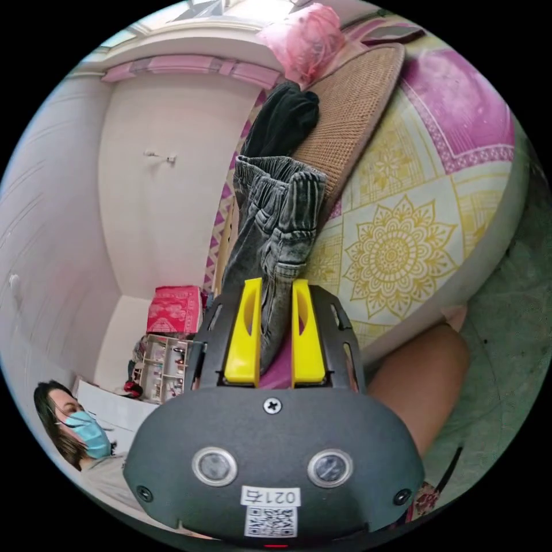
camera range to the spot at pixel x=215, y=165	59.7 in.
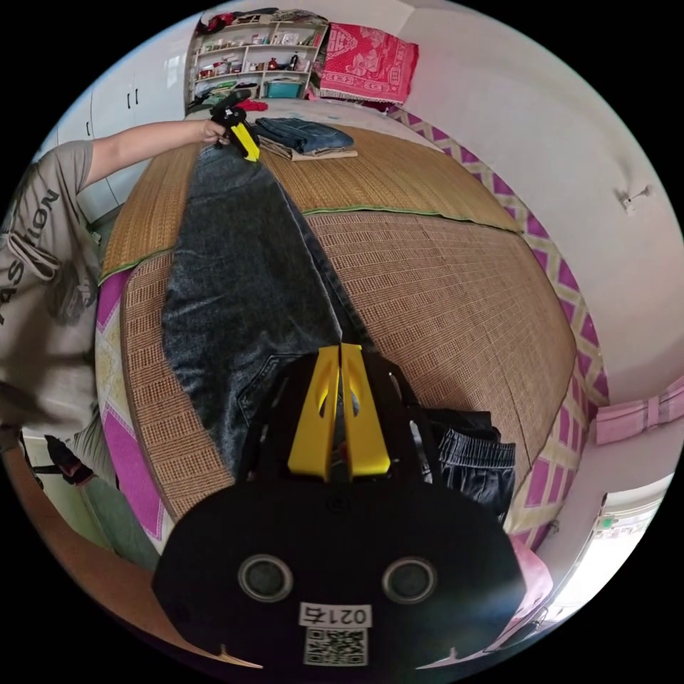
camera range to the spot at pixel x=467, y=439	10.1 in.
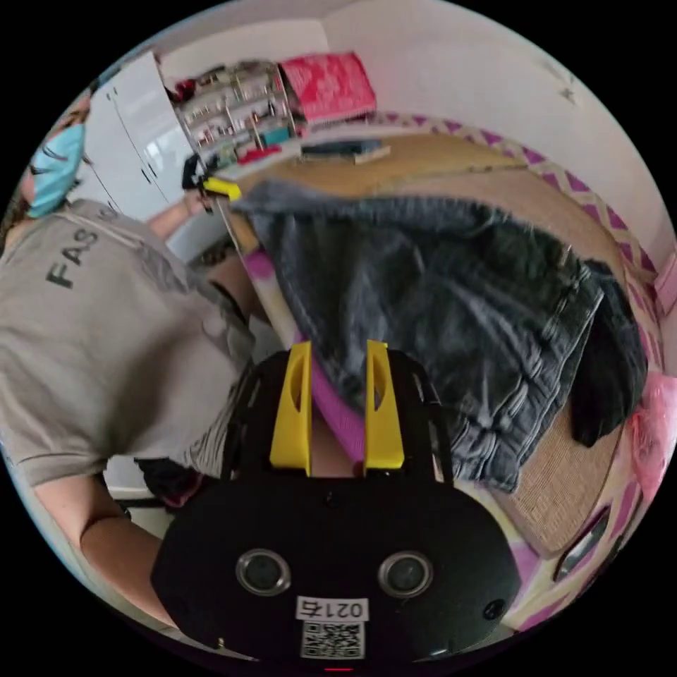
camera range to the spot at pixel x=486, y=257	12.4 in.
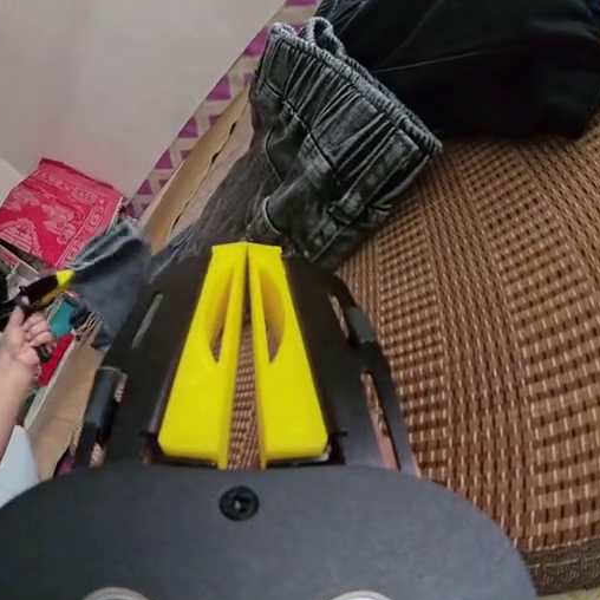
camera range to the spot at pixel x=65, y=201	89.1 in.
